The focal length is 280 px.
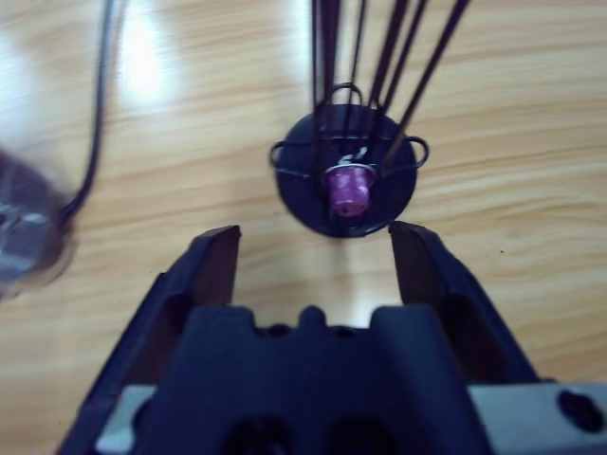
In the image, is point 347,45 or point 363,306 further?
point 347,45

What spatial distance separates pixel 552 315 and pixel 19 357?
0.396 meters

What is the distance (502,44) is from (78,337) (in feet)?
1.419

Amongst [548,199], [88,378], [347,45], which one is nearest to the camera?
[88,378]

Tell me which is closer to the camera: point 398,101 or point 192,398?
point 192,398

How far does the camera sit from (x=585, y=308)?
0.203 m

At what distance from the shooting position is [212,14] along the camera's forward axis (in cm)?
26.4

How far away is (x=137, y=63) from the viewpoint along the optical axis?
0.835 ft

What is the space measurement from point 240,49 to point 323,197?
0.540ft

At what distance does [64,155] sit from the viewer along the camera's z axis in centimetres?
23.6

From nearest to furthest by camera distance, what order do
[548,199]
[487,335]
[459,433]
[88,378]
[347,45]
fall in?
[459,433] → [487,335] → [88,378] → [548,199] → [347,45]

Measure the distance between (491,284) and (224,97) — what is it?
0.870 feet

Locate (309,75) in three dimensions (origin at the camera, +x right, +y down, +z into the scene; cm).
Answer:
(-0.1, -14.7, 24.9)

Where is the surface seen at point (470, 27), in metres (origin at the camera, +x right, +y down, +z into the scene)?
(0.149, -0.199, 0.257)

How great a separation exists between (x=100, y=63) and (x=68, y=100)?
0.147 ft

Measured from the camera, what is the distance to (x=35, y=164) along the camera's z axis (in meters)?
0.235

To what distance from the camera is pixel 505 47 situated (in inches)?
9.94

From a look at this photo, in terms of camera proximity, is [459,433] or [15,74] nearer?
[459,433]

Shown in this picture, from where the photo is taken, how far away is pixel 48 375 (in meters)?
0.199

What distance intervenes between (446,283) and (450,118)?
21.6cm

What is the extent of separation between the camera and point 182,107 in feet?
0.800

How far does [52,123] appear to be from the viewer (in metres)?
0.243

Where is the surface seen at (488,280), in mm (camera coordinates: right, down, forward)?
(132, 29, 209)
